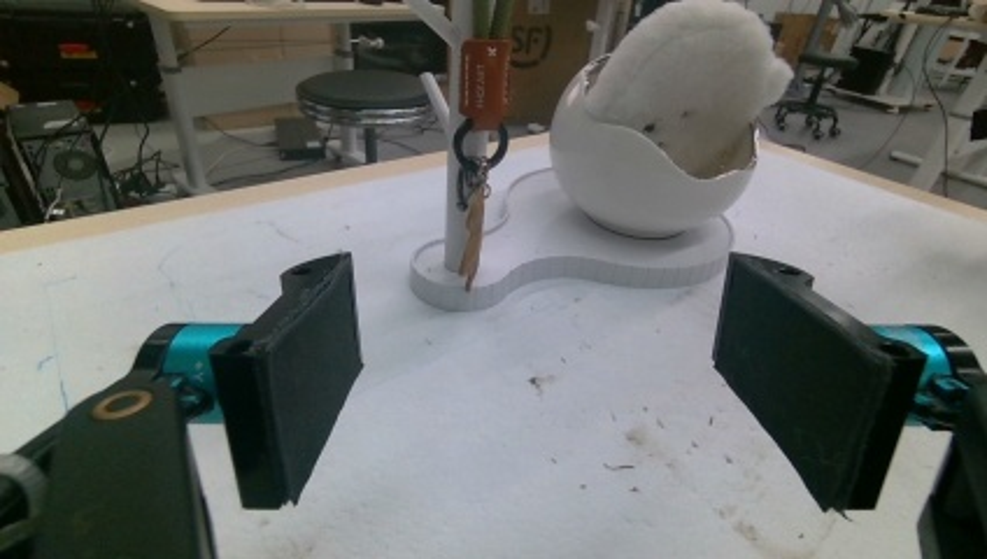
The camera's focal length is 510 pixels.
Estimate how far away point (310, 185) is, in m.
0.404
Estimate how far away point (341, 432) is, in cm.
20.2
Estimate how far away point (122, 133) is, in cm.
202.6
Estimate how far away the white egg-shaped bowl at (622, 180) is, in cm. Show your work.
True size ~ 12.3 cm
Edges: (554, 118), (733, 202)
Apparent size = sqrt((733 - 554)**2 + (202 - 118)**2) = 198 px
Depth = focal length * true size / apparent size = 510 * 12.3 / 198 = 31.7 cm
